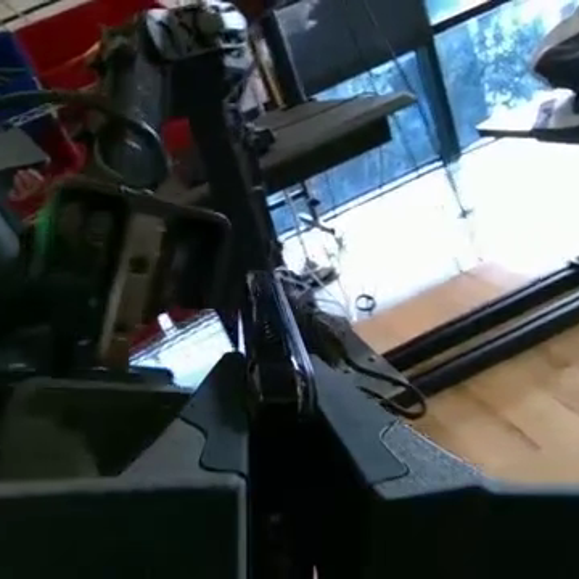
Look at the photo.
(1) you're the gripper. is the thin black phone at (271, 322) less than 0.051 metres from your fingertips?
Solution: yep
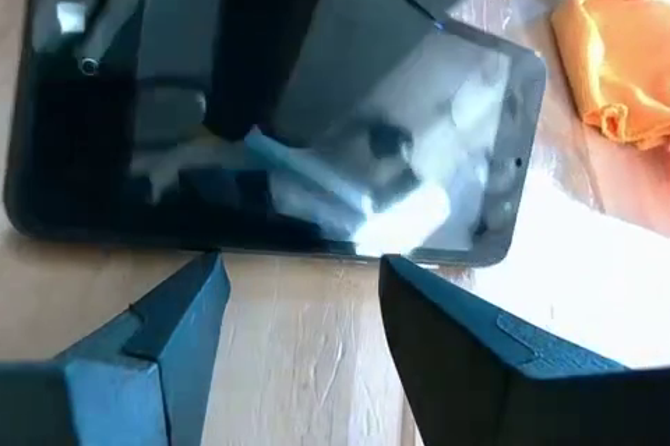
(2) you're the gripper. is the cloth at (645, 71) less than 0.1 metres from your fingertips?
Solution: nope
